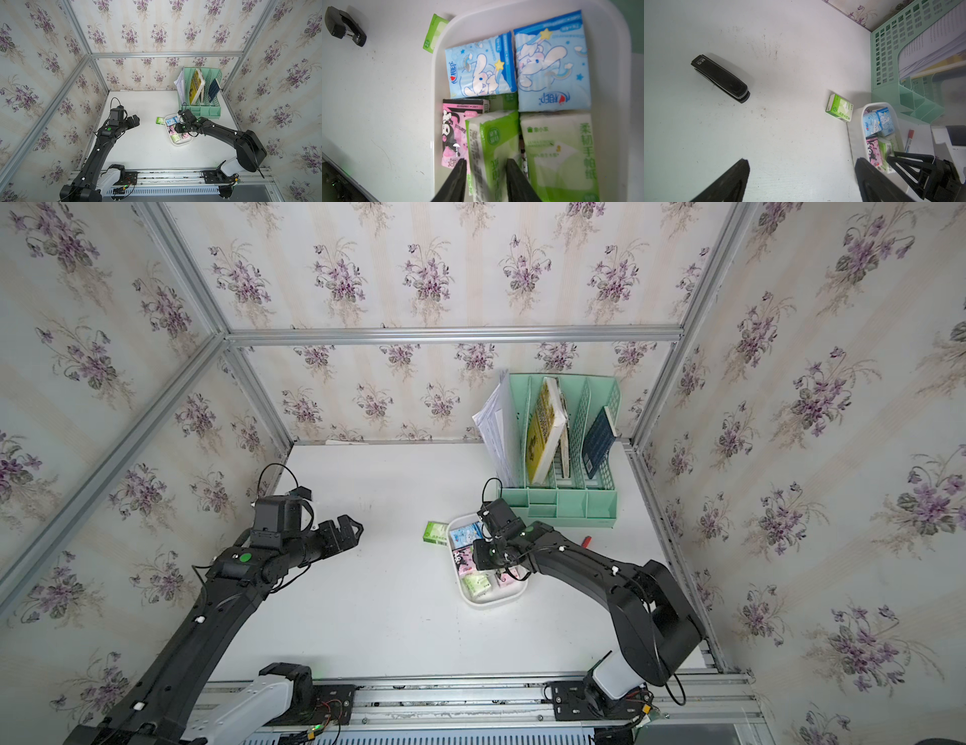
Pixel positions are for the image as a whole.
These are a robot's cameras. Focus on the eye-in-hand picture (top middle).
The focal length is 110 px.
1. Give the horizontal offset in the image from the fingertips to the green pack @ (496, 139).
0.8 cm to the right
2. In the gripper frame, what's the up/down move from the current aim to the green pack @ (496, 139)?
3.0 cm up
